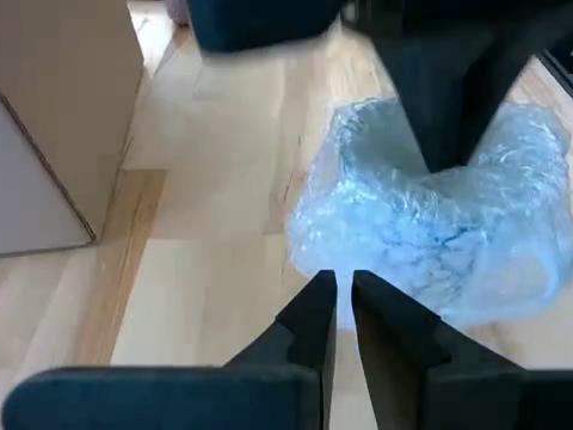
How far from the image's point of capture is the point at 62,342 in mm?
220

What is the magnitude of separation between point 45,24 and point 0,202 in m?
0.101

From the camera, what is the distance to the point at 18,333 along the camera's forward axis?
22.4 cm

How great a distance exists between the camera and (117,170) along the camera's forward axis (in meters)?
0.311

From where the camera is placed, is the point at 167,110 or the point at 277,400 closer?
the point at 277,400

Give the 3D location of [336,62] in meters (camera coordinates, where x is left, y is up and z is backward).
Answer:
(-0.055, 0.168, -0.425)

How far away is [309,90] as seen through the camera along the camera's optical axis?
38.8 cm

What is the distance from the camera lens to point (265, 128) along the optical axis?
348 millimetres

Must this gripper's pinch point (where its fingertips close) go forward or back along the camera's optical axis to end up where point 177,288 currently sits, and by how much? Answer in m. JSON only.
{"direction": "forward", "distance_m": 0.132}

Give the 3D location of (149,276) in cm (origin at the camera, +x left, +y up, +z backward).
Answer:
(8.5, -3.9, -24.7)

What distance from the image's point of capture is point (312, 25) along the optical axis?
112 millimetres

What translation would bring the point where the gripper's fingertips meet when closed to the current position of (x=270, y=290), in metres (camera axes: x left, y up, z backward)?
(0.026, -0.026, -0.130)

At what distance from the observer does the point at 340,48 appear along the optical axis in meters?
0.448

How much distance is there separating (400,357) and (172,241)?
0.726 ft

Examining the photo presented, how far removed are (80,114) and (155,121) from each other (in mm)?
103

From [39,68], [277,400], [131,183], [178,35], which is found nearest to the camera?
[277,400]

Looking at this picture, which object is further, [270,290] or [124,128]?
[124,128]

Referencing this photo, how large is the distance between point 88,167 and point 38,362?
120mm

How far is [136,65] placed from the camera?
15.31 inches

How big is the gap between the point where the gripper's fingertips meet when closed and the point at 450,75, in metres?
0.082

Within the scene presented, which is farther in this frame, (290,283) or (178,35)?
(178,35)

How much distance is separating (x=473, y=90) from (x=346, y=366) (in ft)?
0.488

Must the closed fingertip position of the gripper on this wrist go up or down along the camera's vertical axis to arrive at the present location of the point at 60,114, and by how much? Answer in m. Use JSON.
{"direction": "up", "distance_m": 0.078}

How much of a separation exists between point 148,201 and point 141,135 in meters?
0.083

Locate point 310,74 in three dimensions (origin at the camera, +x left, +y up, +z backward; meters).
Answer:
(-0.026, 0.148, -0.409)

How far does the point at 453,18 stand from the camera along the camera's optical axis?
0.385 feet

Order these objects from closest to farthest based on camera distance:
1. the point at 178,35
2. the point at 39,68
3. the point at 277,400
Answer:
the point at 277,400 → the point at 39,68 → the point at 178,35
